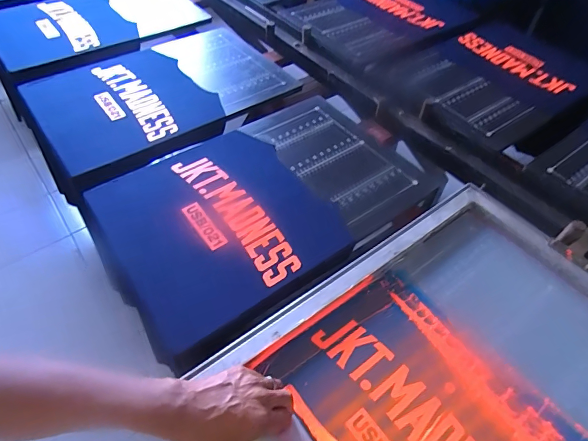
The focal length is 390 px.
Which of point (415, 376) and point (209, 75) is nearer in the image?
point (415, 376)

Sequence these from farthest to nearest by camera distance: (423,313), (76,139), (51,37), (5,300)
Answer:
(5,300) → (51,37) → (76,139) → (423,313)

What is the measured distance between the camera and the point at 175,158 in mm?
822

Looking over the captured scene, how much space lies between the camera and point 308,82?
1207 mm

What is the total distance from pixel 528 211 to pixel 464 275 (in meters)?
0.239

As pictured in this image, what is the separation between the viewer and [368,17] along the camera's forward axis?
124.8cm

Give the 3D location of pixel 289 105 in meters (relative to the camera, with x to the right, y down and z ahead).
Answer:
(-0.012, -0.284, 0.963)

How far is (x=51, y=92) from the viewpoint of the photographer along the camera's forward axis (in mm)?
950

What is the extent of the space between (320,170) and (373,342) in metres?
0.384

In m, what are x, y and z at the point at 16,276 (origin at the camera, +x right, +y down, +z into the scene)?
(-1.138, 0.231, 1.606)

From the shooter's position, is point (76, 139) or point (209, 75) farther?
point (209, 75)

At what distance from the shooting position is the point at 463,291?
2.146 ft

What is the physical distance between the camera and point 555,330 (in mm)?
615

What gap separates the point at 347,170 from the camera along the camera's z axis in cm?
83.5

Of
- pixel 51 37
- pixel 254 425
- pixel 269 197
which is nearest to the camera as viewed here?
pixel 254 425

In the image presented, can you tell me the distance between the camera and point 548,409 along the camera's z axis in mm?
534

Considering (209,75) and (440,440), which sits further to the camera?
(209,75)

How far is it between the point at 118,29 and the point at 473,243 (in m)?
1.120

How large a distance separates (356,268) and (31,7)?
1.179 meters

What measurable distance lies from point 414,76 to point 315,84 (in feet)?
0.992

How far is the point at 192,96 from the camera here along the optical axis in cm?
97.4

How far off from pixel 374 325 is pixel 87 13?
120.7 cm

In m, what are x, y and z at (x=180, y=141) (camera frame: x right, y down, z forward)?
(-0.254, -0.176, 0.874)
